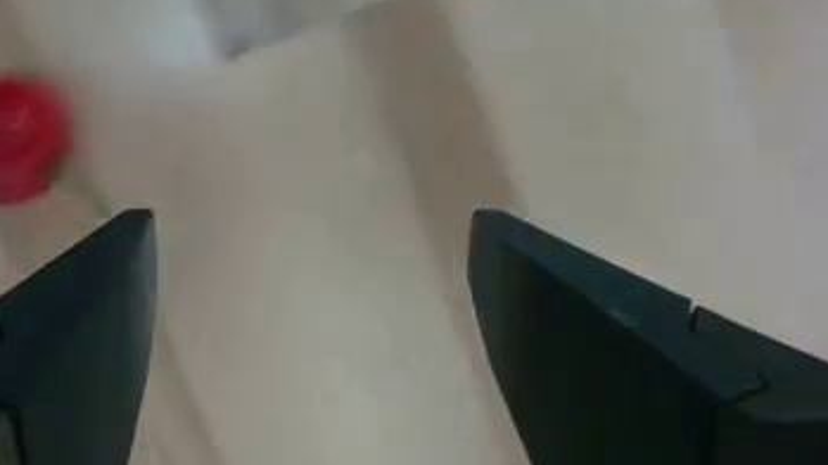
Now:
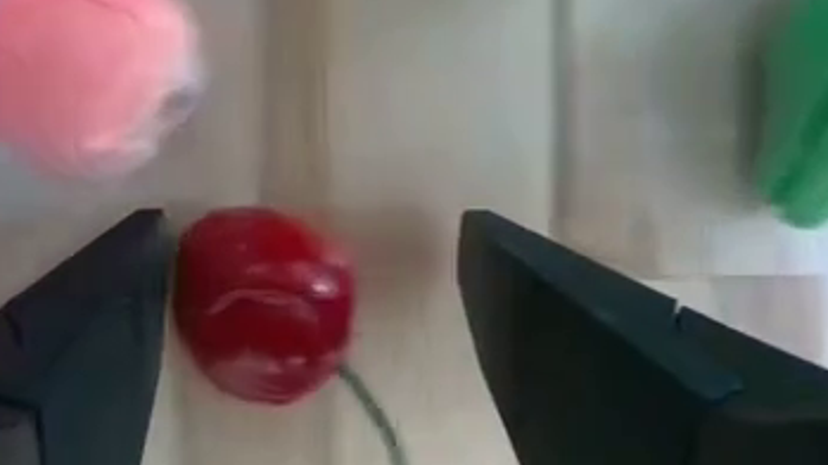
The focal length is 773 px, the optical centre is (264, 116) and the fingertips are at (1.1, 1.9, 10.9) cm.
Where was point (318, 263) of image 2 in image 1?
[18, 111]
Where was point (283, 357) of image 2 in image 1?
[1, 170]
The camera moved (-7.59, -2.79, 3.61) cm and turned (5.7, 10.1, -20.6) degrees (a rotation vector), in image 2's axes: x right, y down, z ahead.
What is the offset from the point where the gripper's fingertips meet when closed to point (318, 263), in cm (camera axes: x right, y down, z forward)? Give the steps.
Same point in image 1: (18, 111)
Lens distortion: small
Corrected for the turn = (18, 111) rotated by (-5.7, -10.1, 20.6) degrees = (-134, 71)
Disparity in x = -134 - 318 = -452 px
Pixels from centre = -134 - 264 = -398 px
Depth = (focal length * move right - pixels from centre * move ahead) / disparity = (773 * (-7.59) - (-398) * 3.61) / (-452) = (-5867.07 - (-1436.78)) / (-452) = -4430.29 / (-452) = 9.8 cm
Right of the camera = (x - centre x) * depth / focal length = (318 - 264) * 9.8 / 773 = 0.7 cm
Down from the camera = (y - centre y) * depth / focal length = (263 - 116) * 9.8 / 773 = 1.9 cm
From the fingertips = (right, down, depth) - fingertips = (0.7, 1.9, 9.8) - (1.1, 1.9, 10.9) = (-0.4, 0.0, -1.1) cm
Would the fingertips close on that exact spot? yes
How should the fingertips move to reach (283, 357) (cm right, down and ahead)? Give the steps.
Same point in image 1: (1, 170)
Lens distortion: small
Corrected for the turn = (1, 170) rotated by (-5.7, -10.1, 20.6) degrees = (-179, 123)
Disparity in x = -179 - 283 = -462 px
Pixels from centre = -179 - 264 = -443 px
Depth = (focal length * move right - pixels from centre * move ahead) / disparity = (773 * (-7.59) - (-443) * 3.61) / (-462) = (-5867.07 - (-1599.23)) / (-462) = -4267.84 / (-462) = 9.2 cm
Right of the camera = (x - centre x) * depth / focal length = (283 - 264) * 9.2 / 773 = 0.2 cm
Down from the camera = (y - centre y) * depth / focal length = (357 - 116) * 9.2 / 773 = 2.9 cm
From the fingertips = (right, down, depth) - fingertips = (0.2, 2.9, 9.2) - (1.1, 1.9, 10.9) = (-0.9, 1.0, -1.7) cm
Would the fingertips close on that exact spot? yes
